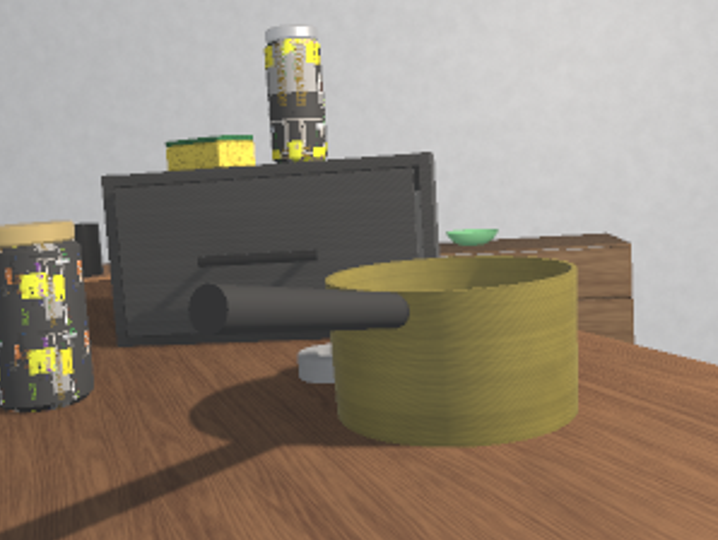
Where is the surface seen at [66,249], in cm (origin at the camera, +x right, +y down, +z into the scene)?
(-22.8, -1.6, 61.3)

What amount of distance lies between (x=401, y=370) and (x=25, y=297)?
0.990ft

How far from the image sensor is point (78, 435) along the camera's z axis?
21.62 inches

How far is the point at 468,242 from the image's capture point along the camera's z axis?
2.146 meters

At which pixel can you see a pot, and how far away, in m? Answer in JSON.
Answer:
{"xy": [432, 343], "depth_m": 0.474}

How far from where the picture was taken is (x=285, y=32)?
0.862m

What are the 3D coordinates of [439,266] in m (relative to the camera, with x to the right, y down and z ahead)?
(0.063, -0.003, 0.633)

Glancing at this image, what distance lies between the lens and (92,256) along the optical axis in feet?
5.048

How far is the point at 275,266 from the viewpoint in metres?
0.797

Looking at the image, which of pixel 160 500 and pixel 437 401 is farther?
pixel 437 401

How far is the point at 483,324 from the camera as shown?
0.470 m

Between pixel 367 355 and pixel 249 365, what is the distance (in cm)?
25.0

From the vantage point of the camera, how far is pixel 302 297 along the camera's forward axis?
14.93 inches

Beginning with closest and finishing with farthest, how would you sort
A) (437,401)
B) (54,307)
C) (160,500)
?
(160,500) < (437,401) < (54,307)

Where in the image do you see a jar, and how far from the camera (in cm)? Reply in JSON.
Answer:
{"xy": [34, 317], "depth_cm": 59.9}

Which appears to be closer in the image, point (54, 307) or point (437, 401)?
point (437, 401)

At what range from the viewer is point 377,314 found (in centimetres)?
44.0

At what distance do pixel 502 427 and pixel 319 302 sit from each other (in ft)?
0.524

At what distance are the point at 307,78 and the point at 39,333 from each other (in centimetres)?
41.7

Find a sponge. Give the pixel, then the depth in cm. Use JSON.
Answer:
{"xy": [210, 153], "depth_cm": 86.3}
